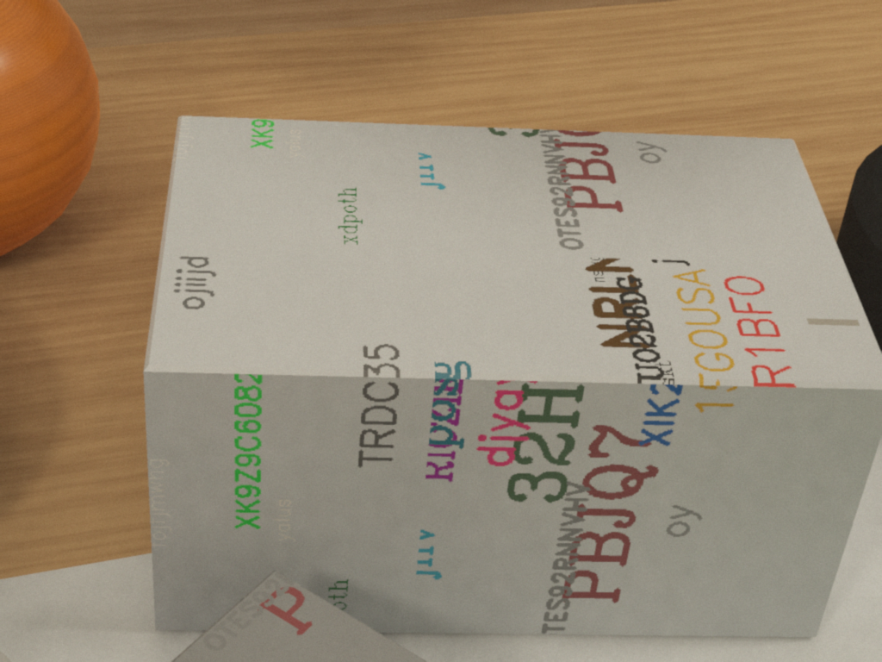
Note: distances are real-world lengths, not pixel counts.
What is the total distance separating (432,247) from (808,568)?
92mm

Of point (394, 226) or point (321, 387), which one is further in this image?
point (394, 226)

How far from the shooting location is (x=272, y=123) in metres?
0.330

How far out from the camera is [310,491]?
0.945ft

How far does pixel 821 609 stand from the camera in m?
0.314

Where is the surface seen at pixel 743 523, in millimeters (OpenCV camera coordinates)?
(55, 35, 299)

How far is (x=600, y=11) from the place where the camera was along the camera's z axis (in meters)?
0.522

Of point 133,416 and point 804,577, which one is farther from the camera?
point 133,416

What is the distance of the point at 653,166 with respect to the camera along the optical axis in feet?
1.078

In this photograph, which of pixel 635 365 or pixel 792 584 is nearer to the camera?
pixel 635 365

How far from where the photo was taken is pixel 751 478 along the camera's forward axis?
292mm

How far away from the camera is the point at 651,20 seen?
1.706 ft

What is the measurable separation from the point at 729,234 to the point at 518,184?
0.136ft

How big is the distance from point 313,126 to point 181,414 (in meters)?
0.080

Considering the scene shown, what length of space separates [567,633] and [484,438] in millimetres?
54

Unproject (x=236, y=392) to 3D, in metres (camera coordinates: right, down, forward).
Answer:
(-0.034, 0.010, 0.273)

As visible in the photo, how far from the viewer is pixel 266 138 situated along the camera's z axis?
0.326 metres

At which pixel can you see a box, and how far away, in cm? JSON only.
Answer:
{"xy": [504, 379], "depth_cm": 27.4}
